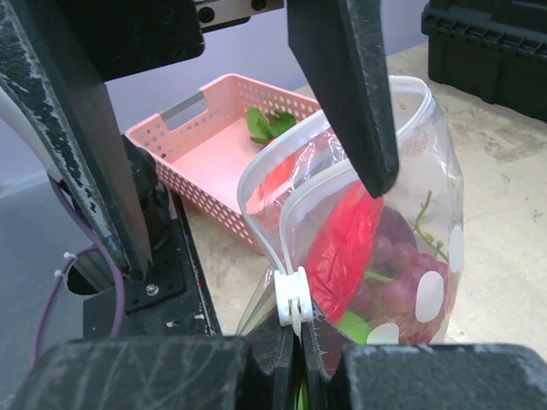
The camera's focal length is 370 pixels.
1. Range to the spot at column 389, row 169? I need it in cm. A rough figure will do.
9cm
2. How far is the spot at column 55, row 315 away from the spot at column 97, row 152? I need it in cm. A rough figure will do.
44cm
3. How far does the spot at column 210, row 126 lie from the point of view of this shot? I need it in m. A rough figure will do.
0.65m
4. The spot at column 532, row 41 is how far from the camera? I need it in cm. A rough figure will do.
44cm
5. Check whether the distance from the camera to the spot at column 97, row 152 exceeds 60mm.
yes
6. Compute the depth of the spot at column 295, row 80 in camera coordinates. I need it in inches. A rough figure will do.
29in
